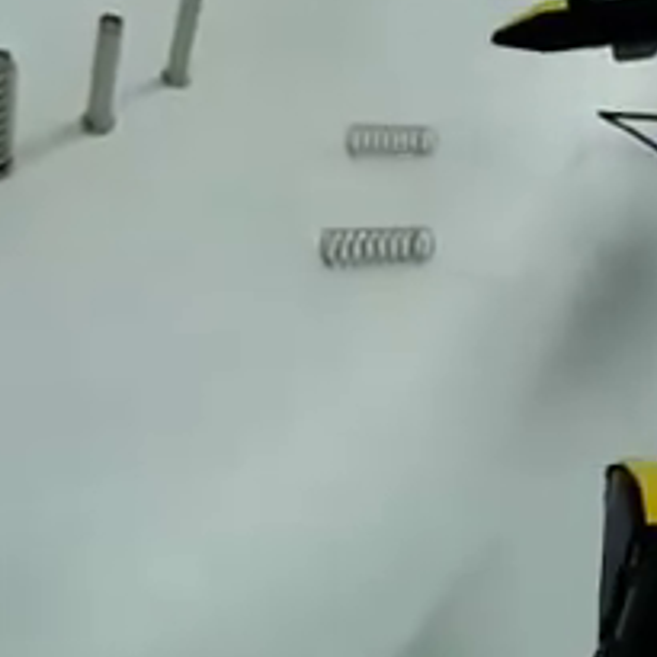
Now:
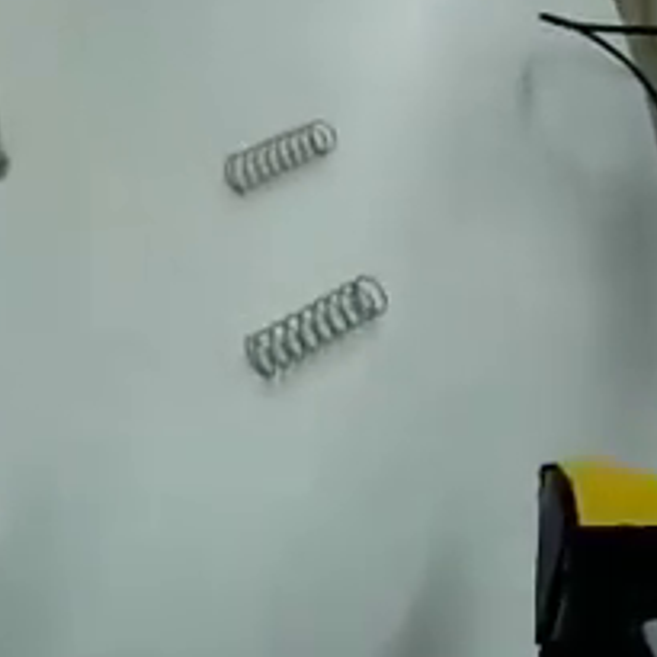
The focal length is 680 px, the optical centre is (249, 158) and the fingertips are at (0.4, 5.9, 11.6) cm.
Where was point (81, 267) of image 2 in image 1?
[220, 161]
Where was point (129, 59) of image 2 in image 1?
[301, 49]
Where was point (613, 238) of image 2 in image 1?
[625, 279]
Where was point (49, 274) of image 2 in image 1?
[196, 157]
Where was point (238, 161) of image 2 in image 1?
[359, 132]
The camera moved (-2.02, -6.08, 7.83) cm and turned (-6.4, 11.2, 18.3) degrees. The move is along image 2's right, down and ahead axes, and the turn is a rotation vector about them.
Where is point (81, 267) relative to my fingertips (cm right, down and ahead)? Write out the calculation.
In image 1: (220, 161)
Lens distortion: small
Without the rotation = (220, 161) rotated by (6.4, -11.2, -18.3) degrees = (76, 116)
Disparity in y = 116 − 267 = -151 px
Pixels from centre = 116 − 158 = -42 px
Depth = (focal length × move down − pixels from centre × move ahead) ÷ disparity = (680 × (-6.08) − (-42) × 7.83) ÷ (-151) = (-4134.4 − (-328.86)) ÷ (-151) = -3805.54 ÷ (-151) = 25.2 cm
Right of the camera ≈ -6.4 cm
Down from the camera ≈ 4.2 cm
Offset = (right, down, depth) − fingertips = (-6.4, 4.2, 25.2) − (0.4, 5.9, 11.6) = (-6.8, -1.7, 13.6) cm
Between the fingers? no
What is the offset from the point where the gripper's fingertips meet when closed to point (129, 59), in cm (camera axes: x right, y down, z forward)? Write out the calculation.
In image 1: (301, 49)
Lens distortion: small
Without the rotation = (301, 49) rotated by (6.4, -11.2, -18.3) degrees = (119, -21)
Disparity in y = -21 − 59 = -80 px
Pixels from centre = -21 − 158 = -179 px
Depth = (focal length × move down − pixels from centre × move ahead) ÷ disparity = (680 × (-6.08) − (-179) × 7.83) ÷ (-80) = (-4134.4 − (-1401.57)) ÷ (-80) = -2732.83 ÷ (-80) = 34.2 cm
Right of the camera ≈ -6.1 cm
Down from the camera ≈ -5.1 cm
Offset = (right, down, depth) − fingertips = (-6.1, -5.1, 34.2) − (0.4, 5.9, 11.6) = (-6.5, -11.0, 22.6) cm
Between the fingers? no
